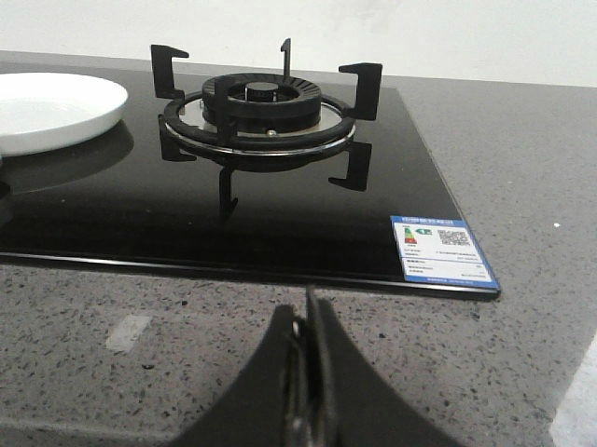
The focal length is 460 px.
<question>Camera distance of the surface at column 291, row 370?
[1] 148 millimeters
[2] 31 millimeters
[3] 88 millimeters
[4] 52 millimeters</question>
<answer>3</answer>
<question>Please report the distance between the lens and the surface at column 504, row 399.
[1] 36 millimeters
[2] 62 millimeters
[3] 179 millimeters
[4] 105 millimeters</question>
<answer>3</answer>
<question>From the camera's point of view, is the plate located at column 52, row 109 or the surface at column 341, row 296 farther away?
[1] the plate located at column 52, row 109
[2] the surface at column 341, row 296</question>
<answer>1</answer>
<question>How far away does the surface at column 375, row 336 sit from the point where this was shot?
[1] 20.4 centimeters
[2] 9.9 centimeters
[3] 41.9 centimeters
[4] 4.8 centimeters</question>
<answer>1</answer>
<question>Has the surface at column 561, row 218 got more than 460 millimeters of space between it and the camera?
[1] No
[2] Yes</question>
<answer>1</answer>
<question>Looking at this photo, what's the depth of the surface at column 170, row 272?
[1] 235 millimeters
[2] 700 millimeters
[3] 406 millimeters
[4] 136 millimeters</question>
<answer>1</answer>
